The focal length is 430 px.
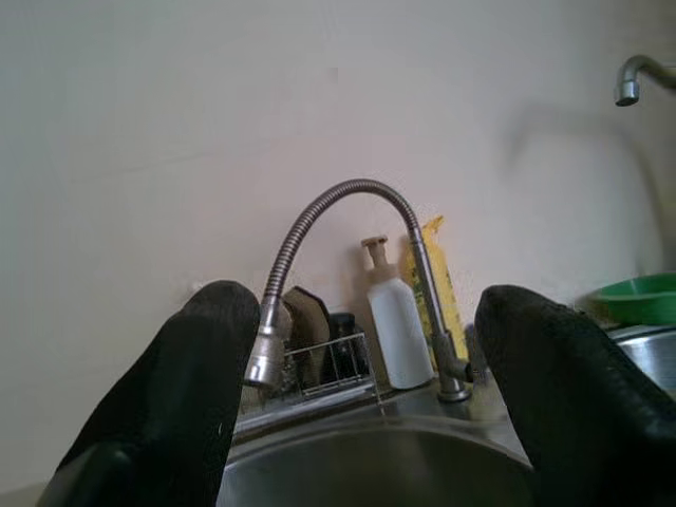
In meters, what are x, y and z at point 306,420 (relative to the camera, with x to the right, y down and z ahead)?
(-0.039, 0.190, 0.489)

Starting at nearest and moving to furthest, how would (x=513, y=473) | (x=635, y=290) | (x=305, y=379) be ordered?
1. (x=513, y=473)
2. (x=305, y=379)
3. (x=635, y=290)

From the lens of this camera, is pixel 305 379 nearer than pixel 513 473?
No

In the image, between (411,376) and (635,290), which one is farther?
(635,290)

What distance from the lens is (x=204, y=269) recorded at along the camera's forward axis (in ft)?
1.781

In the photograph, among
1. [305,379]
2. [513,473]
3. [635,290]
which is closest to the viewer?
[513,473]

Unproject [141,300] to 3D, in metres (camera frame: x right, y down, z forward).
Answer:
(-0.245, 0.058, 0.527)

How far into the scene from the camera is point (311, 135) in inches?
22.87

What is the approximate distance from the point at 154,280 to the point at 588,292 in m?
0.608

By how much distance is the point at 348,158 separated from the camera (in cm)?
58.4

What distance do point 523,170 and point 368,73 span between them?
272mm

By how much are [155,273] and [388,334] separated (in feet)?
0.968

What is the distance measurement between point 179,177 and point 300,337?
25.5 centimetres

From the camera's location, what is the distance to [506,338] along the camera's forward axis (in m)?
0.089

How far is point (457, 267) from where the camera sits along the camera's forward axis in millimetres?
591

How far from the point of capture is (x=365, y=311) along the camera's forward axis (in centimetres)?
56.3

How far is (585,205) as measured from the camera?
0.667m

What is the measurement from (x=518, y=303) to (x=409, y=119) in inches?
22.17

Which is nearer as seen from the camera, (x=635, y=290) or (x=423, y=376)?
(x=423, y=376)

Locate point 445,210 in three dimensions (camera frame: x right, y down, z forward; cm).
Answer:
(14.3, -5.8, 59.5)

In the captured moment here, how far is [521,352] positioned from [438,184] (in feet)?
1.772

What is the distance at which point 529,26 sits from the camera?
74.3 cm

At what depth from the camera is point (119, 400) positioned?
0.063 meters
